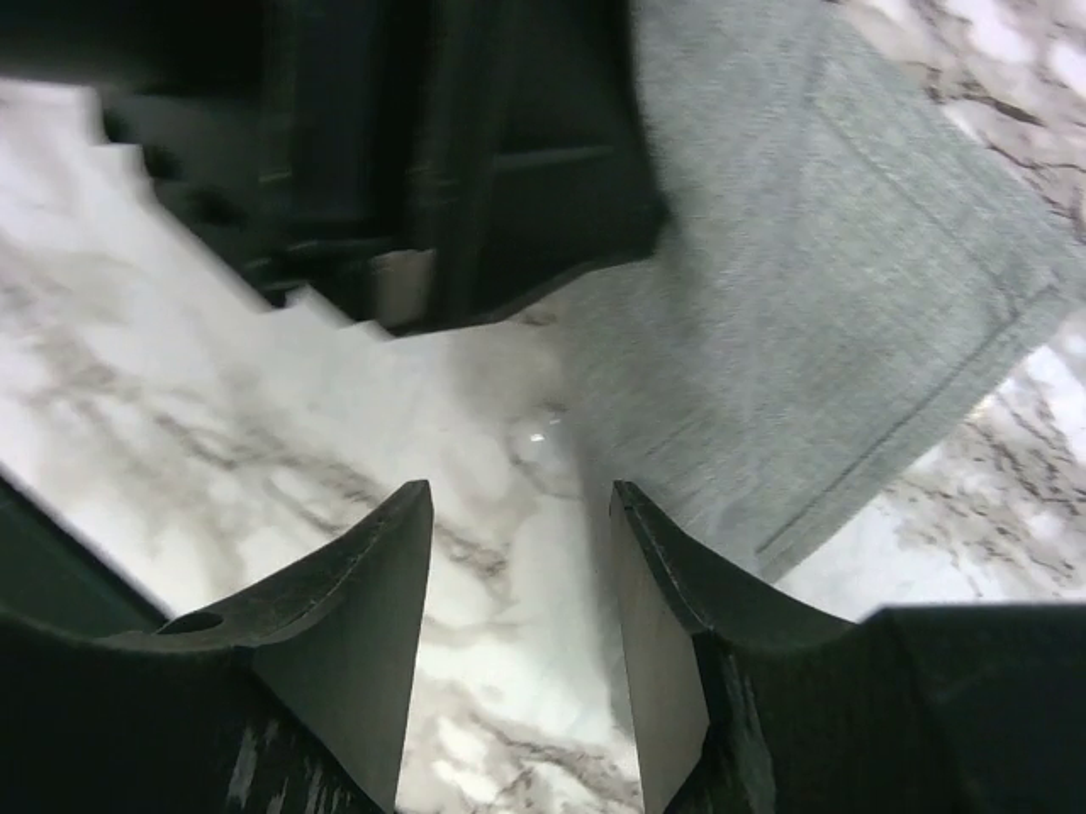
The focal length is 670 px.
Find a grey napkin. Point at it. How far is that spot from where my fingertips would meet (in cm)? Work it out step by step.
Where the fingertips would meet: pixel (520, 498), depth ≈ 14.9 cm
Grey napkin: pixel (854, 275), depth ≈ 17.2 cm
Ahead = object depth - fingertip depth = 17.2 - 14.9 = 2.3 cm
Right of the fingertips ≈ 8.6 cm
Down from the fingertips ≈ -5.5 cm
Total distance = √(ahead² + right² + down²) = √(2.3² + 8.6² + (-5.5)²) = 10.5 cm
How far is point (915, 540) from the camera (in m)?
0.193
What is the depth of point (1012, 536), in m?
0.188
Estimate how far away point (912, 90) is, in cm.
15.7
